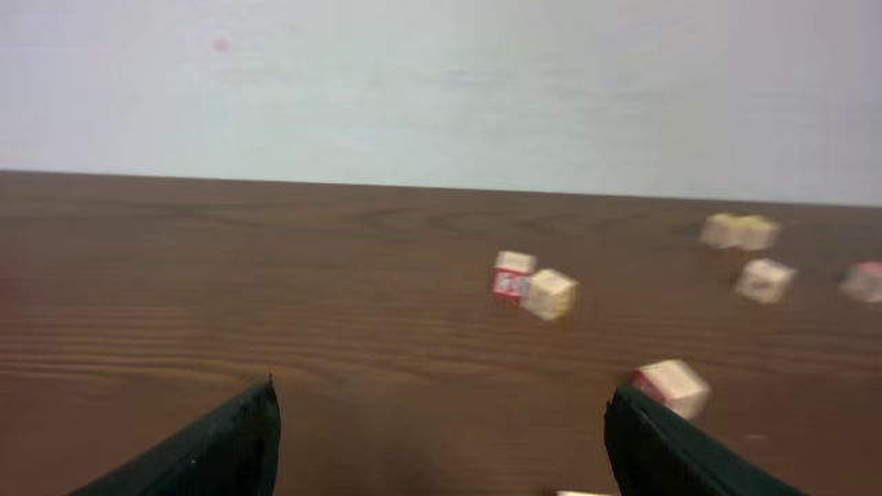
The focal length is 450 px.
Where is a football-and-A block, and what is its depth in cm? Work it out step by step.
Pixel: (516, 263)
Edge pixels: (508, 297), (517, 252)
Size in the image = sqrt((517 - 508)^2 + (297 - 252)^2) = 46 px
Physical size: about 4.2 cm
Depth = focal length * physical size / size in the image = 450 * 4.2 / 46 = 41.1 cm
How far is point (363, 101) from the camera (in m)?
0.56
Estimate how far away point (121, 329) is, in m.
0.34
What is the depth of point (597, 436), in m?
0.29
